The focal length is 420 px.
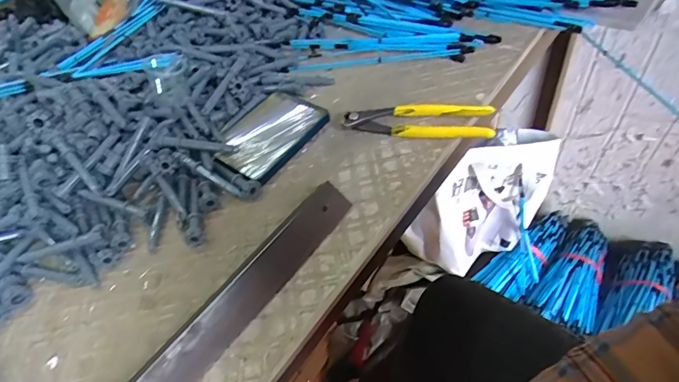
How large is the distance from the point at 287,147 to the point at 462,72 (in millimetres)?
232

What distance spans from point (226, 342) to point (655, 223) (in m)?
0.925

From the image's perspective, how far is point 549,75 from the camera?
76.9 cm

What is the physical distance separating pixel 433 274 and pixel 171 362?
2.349 feet

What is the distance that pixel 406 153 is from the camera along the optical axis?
44.5cm

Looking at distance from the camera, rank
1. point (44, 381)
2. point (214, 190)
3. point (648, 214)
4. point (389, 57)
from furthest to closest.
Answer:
point (648, 214) → point (389, 57) → point (214, 190) → point (44, 381)

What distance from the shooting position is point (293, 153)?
18.98 inches

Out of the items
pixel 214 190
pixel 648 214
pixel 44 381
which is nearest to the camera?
pixel 44 381

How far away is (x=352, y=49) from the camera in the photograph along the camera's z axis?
1.833 ft

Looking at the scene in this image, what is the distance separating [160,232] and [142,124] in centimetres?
13.3

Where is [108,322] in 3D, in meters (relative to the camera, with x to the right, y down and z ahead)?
(-0.212, 0.121, 0.381)

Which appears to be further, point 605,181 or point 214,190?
point 605,181

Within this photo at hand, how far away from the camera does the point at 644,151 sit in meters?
0.782

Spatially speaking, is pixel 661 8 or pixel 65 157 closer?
pixel 65 157

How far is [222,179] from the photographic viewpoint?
0.454 meters

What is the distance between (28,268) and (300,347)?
0.984 ft

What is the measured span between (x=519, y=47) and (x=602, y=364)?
371 millimetres

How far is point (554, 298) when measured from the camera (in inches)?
34.39

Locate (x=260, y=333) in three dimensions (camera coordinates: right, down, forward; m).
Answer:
(-0.067, 0.121, 0.352)

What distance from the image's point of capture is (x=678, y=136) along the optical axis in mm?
717

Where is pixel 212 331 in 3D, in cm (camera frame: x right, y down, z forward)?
(-10.5, 11.7, 34.5)

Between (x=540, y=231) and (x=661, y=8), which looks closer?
(x=661, y=8)

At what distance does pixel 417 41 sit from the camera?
0.544m
